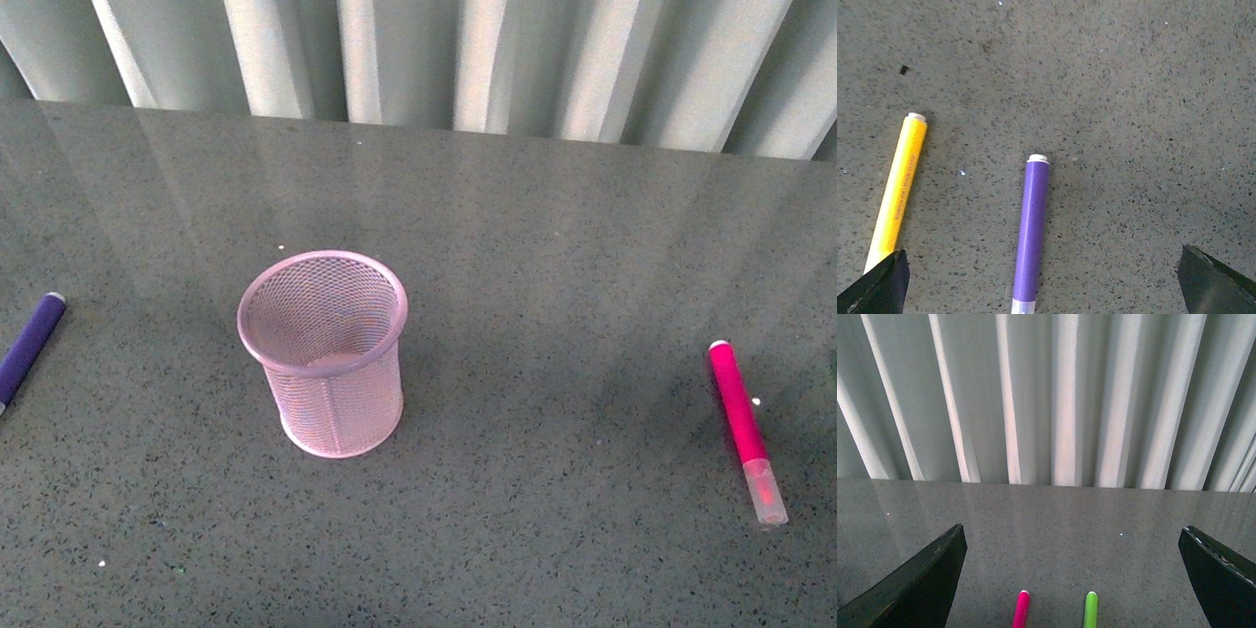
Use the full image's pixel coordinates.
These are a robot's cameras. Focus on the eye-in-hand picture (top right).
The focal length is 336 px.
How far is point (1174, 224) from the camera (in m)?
0.23
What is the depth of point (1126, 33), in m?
0.25
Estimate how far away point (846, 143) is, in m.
0.24
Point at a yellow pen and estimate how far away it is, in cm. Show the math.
Pixel: (899, 186)
Edges: (884, 191), (908, 198)
Apparent span = √((908 - 884)² + (198 - 191)²) = 25 px
Physical span ≈ 1.7 cm
Distance = focal length × physical span / apparent span = 336 × 1.7 / 25 = 22.8 cm
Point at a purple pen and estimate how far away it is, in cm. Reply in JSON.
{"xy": [1032, 236], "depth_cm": 22.3}
